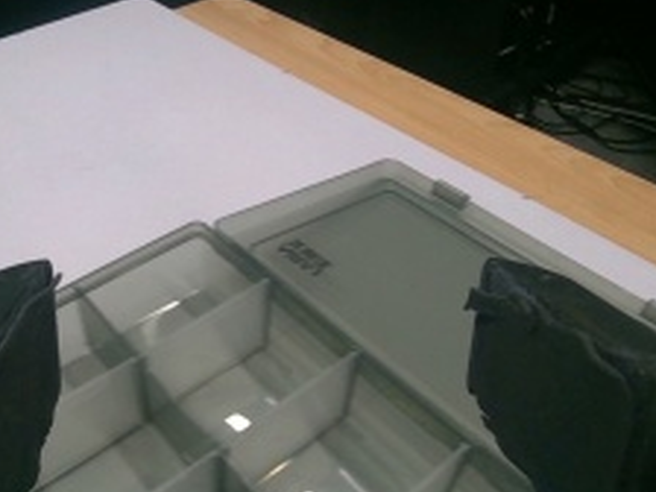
**Of the two, the point at x=645, y=256 and the dividers at pixel x=209, y=341, which is closest to the camera?**
Checking the point at x=645, y=256 against the dividers at pixel x=209, y=341, the one with less depth is the dividers at pixel x=209, y=341.

**How far off is the lid at pixel x=382, y=262 from the dividers at pixel x=209, y=341? Roughly is fine.**
In the real scene, the dividers at pixel x=209, y=341 and the lid at pixel x=382, y=262 are separated by 4 inches, point to point.

**So how far away from us is the lid at pixel x=382, y=262 in this picture? Roughly is fine.**
Relative to the camera, the lid at pixel x=382, y=262 sits at a depth of 13 inches.

**From the point at x=349, y=323, how far is the point at x=619, y=294? Roughly is fine.**
The segment joining the point at x=349, y=323 and the point at x=619, y=294 has a length of 5 inches.

**what depth is the point at x=226, y=77 at
Roughly is fine.**
In camera coordinates, the point at x=226, y=77 has a depth of 19 inches.

